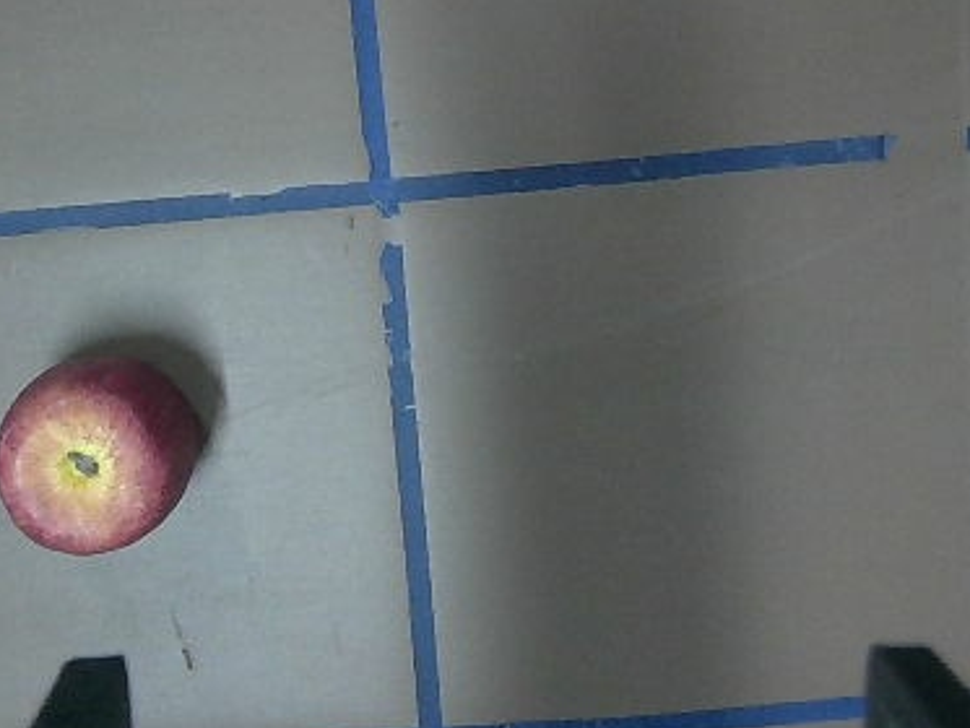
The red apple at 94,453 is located 315 millimetres from the end effector's fingertips.
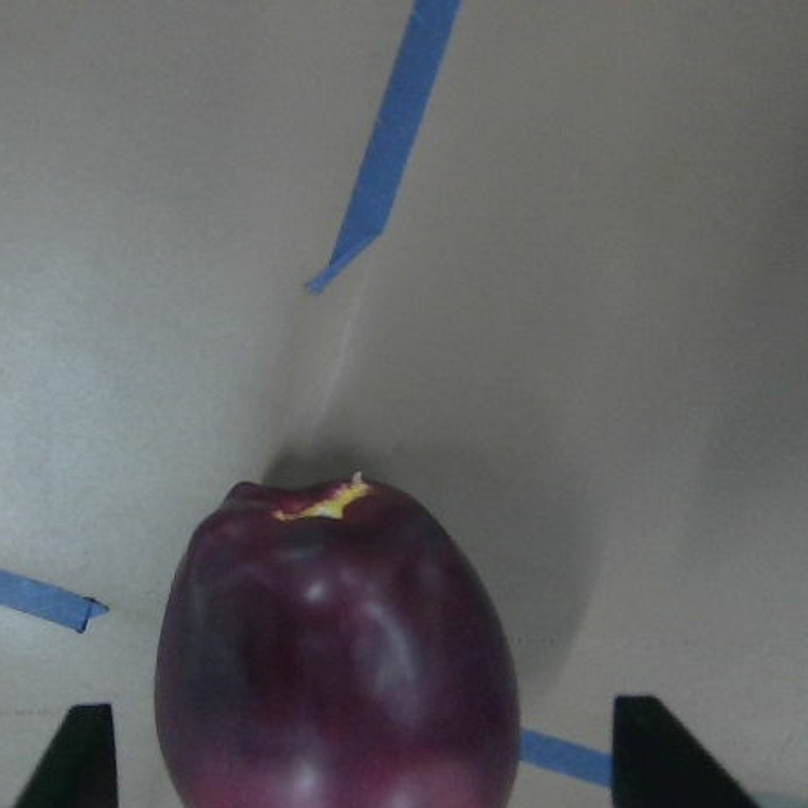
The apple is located 12 millimetres from the end effector's fingertips.
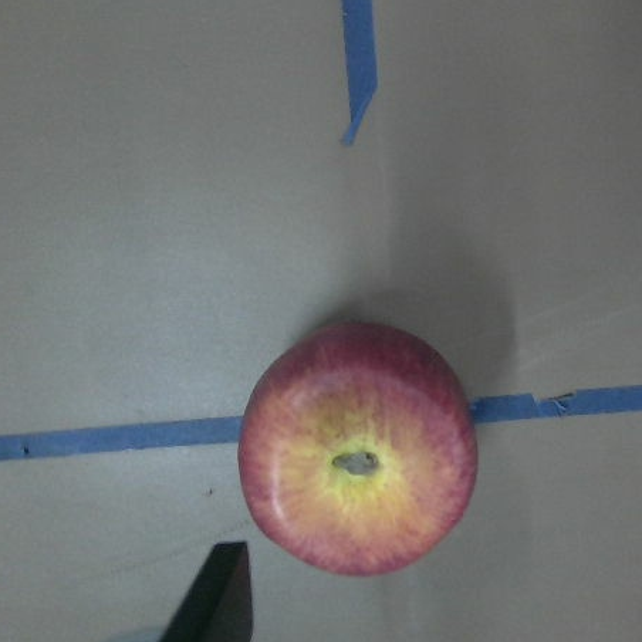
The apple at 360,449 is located 38 millimetres from the end effector's fingertips.
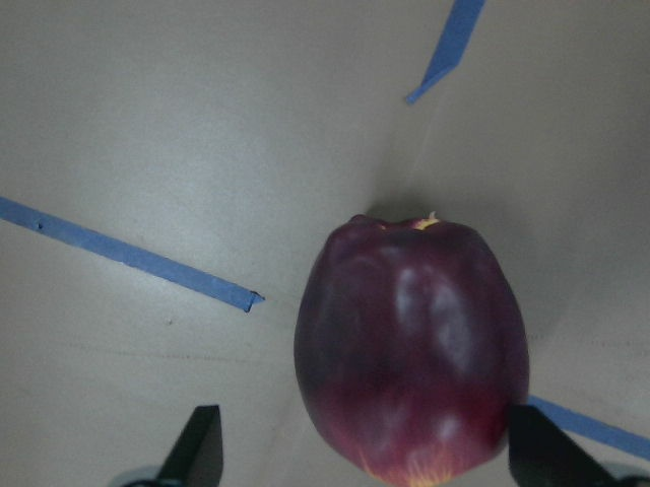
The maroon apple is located 40 millimetres from the end effector's fingertips.
